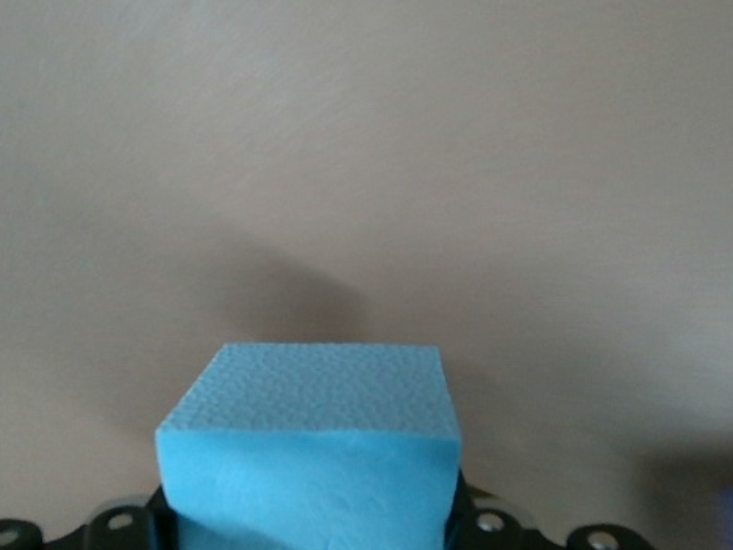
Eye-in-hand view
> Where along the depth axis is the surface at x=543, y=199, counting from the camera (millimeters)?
Around 205 mm.
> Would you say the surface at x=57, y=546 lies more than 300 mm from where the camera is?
No.
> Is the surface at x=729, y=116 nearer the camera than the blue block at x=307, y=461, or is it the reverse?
The blue block at x=307, y=461.
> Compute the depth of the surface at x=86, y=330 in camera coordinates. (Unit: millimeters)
Around 212 mm.
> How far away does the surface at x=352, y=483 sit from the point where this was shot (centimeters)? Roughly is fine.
Around 12 cm.
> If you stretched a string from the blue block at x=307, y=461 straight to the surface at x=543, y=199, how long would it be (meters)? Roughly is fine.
Around 0.13 m.
